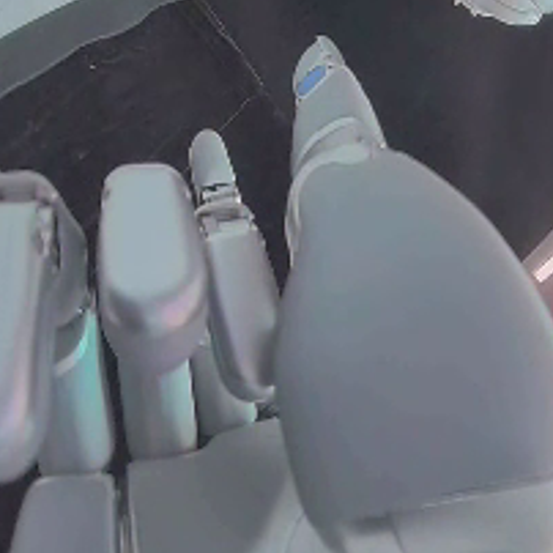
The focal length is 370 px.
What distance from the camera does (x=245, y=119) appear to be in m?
0.996

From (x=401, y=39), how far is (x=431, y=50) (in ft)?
0.279

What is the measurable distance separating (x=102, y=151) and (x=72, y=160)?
0.228 feet

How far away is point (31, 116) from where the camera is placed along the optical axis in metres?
0.673

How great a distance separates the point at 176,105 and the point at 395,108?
59.4 centimetres

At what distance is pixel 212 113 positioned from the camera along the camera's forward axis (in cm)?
93.3

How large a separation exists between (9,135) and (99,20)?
1.731ft

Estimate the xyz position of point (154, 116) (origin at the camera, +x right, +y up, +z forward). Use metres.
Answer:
(-0.300, 0.299, 0.835)

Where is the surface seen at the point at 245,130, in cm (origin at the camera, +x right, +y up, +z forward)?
(-9.2, 32.3, 99.3)

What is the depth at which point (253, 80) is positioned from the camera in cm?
102.2

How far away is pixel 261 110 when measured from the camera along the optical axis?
103.0 cm

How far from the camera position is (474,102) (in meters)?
0.877

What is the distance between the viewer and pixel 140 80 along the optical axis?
82.3cm

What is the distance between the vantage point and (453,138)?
37.54 inches

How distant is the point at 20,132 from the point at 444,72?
1.040 meters

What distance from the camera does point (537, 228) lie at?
1.032 m

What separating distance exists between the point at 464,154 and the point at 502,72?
0.228 metres

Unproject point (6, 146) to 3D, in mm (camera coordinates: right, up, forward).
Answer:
(-568, 189, 643)
